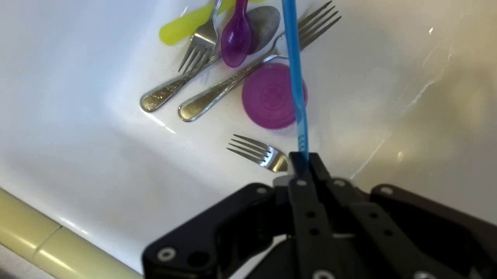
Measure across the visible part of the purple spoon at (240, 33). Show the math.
Physical size ≈ 3.3 cm
Edges: (221, 34), (251, 33)
Size in pixels = √((251 - 221)² + (34 - 33)²) = 30 px
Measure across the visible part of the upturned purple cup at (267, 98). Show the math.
Physical size ≈ 5.9 cm
Edges: (263, 64), (271, 129)
Size in pixels = √((271 - 263)² + (129 - 64)²) = 65 px
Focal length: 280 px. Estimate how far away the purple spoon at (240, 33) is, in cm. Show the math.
Depth = focal length × physical size / size in pixels = 280 × 3.3 / 30 = 30.8 cm
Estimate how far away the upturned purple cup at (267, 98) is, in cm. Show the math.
Depth = focal length × physical size / size in pixels = 280 × 5.9 / 65 = 25.4 cm
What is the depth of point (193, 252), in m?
0.09
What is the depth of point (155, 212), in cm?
26.3
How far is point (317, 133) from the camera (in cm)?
34.2
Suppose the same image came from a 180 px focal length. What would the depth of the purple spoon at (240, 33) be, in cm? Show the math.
Depth = focal length × physical size / size in pixels = 180 × 3.3 / 30 = 19.8 cm
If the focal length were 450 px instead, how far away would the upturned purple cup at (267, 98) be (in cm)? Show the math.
Depth = focal length × physical size / size in pixels = 450 × 5.9 / 65 = 40.8 cm
